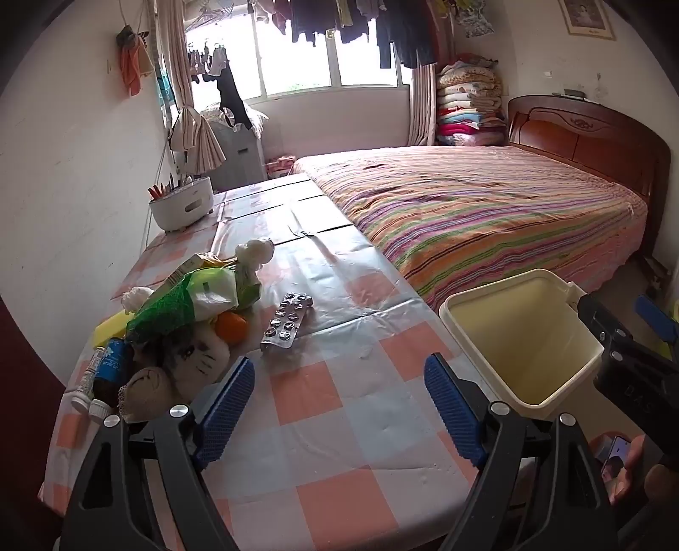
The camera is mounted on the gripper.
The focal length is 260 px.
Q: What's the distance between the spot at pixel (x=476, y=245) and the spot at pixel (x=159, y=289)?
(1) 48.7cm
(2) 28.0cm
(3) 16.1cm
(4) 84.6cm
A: 1
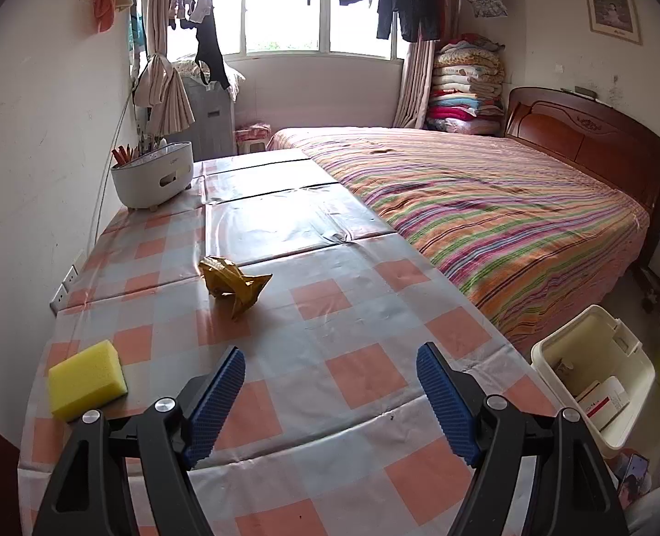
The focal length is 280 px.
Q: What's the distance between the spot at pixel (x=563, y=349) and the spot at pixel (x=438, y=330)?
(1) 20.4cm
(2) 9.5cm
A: 1
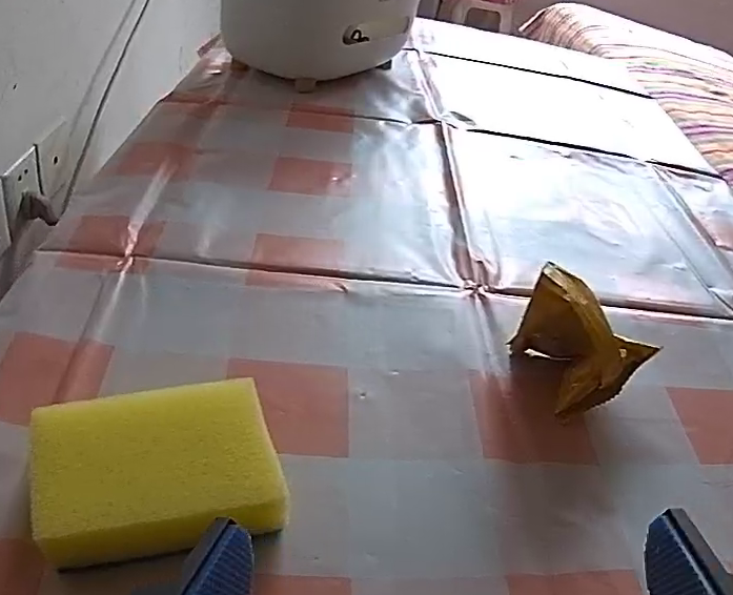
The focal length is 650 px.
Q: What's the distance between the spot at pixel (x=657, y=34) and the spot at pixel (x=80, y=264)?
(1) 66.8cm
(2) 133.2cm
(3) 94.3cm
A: 2
